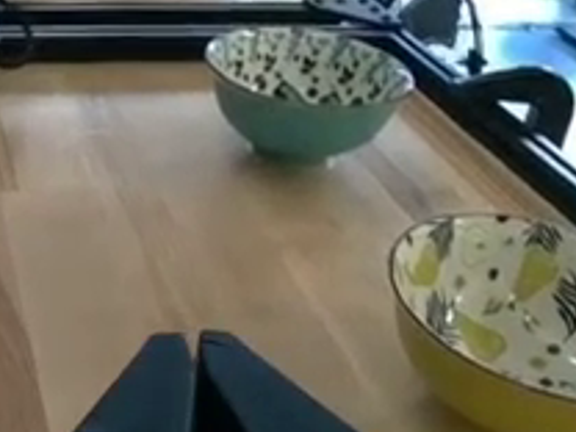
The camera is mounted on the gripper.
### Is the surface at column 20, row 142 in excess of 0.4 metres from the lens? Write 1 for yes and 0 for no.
1

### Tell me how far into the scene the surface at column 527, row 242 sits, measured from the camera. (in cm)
42.5 centimetres.

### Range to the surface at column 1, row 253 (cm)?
I'd say 42.1 centimetres.

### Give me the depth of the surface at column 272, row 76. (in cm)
58.6 centimetres or so.

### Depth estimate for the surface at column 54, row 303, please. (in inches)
15.6 inches.

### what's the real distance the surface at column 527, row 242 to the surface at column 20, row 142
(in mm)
Around 280 millimetres, point to point.

